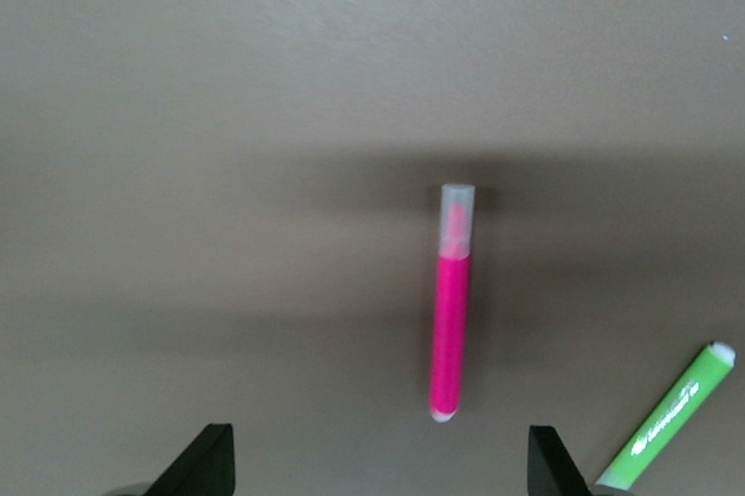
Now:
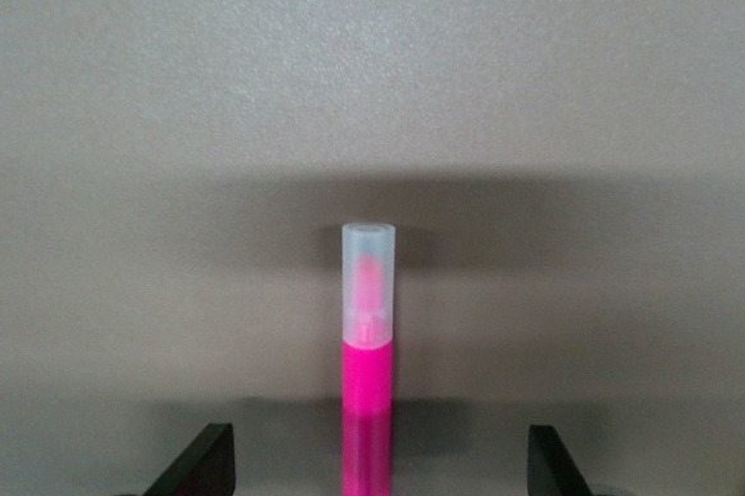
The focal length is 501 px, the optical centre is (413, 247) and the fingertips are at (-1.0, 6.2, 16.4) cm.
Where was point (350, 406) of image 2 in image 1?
[442, 296]
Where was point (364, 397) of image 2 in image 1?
[451, 290]
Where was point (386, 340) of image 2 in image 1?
[466, 255]
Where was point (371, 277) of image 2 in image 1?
[460, 217]
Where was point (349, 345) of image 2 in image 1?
[443, 257]
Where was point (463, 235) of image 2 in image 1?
[515, 191]
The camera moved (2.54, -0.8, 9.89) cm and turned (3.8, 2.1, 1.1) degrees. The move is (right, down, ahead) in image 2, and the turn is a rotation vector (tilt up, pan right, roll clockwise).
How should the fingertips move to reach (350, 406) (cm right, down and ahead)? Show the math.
Match in image 1: (442, 296)
Lens distortion: small
Corrected for the turn = (442, 296) rotated by (-3.8, -2.1, -1.1) degrees = (425, 329)
Parallax in y = 329 - 406 = -77 px
Pixels from centre = 329 - 247 = 82 px
Depth = (focal length * move down - pixels from centre * move ahead) / parallax = (501 * (-0.8) - 82 * 9.89) / (-77) = (-400.8 - 810.98) / (-77) = -1211.78 / (-77) = 15.7 cm
Right of the camera = (x - centre x) * depth / focal length = (350 - 413) * 15.7 / 501 = -2.0 cm
Down from the camera = (y - centre y) * depth / focal length = (406 - 247) * 15.7 / 501 = 5.0 cm
From the fingertips = (right, down, depth) - fingertips = (-2.0, 5.0, 15.7) - (-1.0, 6.2, 16.4) = (-1.0, -1.2, -0.7) cm
If I closed now, would that point be between the fingertips? maybe
